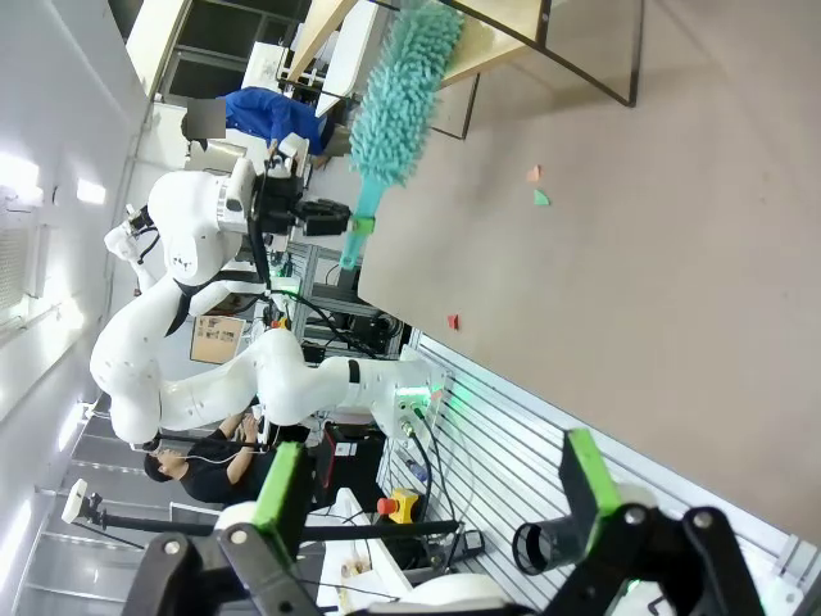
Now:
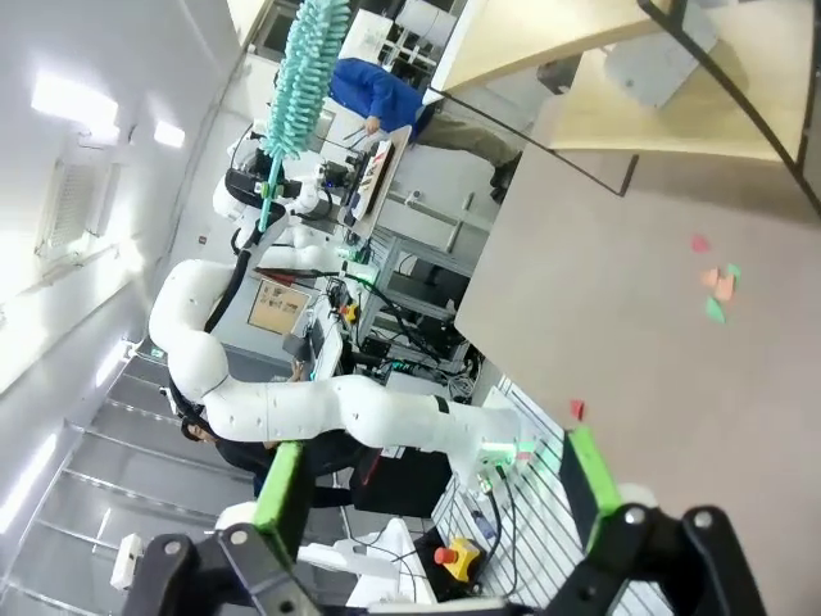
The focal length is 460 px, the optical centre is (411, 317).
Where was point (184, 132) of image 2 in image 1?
[104, 189]
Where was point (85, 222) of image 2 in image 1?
[22, 285]
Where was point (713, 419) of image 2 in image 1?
[555, 284]
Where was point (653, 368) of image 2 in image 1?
[502, 264]
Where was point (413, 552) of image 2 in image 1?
[361, 512]
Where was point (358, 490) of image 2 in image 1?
[320, 492]
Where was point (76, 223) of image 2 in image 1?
[14, 287]
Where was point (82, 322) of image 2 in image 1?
[36, 386]
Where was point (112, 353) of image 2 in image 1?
[69, 416]
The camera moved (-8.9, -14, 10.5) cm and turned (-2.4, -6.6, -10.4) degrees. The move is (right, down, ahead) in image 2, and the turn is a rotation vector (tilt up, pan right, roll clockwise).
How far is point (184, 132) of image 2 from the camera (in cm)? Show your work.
Same point in image 1: (104, 189)
Lens distortion: too large to triangulate
Depth ≈ 430.4 cm
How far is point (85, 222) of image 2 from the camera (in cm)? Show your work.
Same point in image 1: (22, 285)
Lens distortion: too large to triangulate
Depth ≈ 260.1 cm
